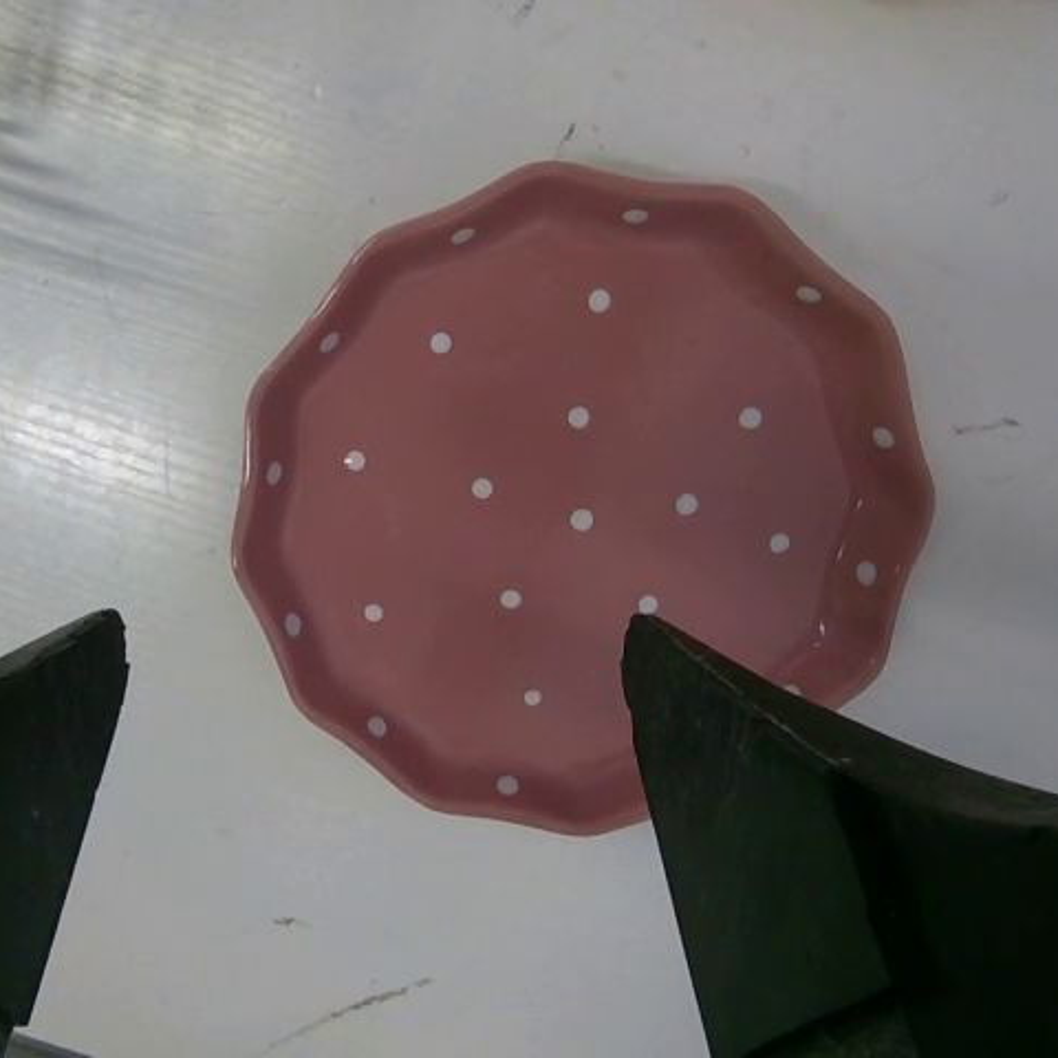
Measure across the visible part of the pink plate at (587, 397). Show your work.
Physical size ≈ 19.5 cm
Edge pixels: (269, 638), (899, 346)
Size in the image = √((899 − 269)² + (638 − 346)²) = 694 px
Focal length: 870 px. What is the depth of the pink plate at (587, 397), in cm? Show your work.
Depth = focal length × physical size ÷ size in the image = 870 × 19.5 ÷ 694 = 24.4 cm
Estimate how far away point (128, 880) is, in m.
0.317
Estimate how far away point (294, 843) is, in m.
0.308
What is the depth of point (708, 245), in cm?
23.4
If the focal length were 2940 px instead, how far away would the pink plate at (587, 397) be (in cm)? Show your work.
Depth = focal length × physical size ÷ size in the image = 2940 × 19.5 ÷ 694 = 82.6 cm
